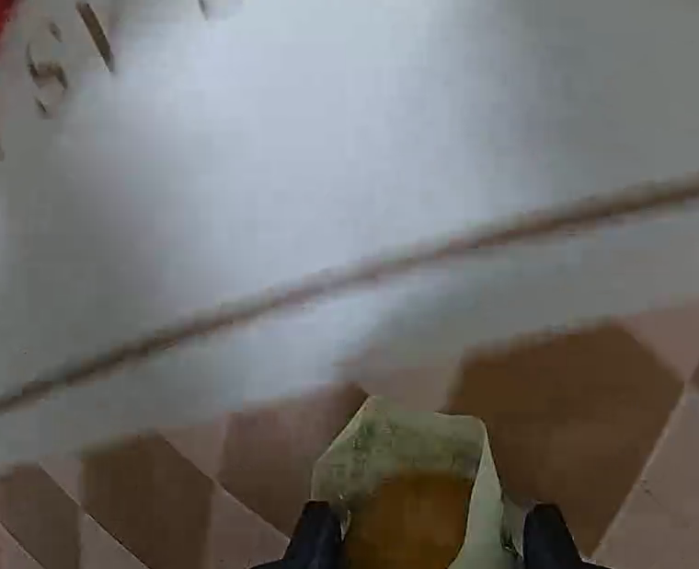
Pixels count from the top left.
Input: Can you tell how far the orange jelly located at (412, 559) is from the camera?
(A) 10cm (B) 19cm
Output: A
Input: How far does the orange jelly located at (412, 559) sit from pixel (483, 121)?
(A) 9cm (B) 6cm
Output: A
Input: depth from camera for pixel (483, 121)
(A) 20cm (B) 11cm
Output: B
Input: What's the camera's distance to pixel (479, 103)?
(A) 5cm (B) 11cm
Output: B
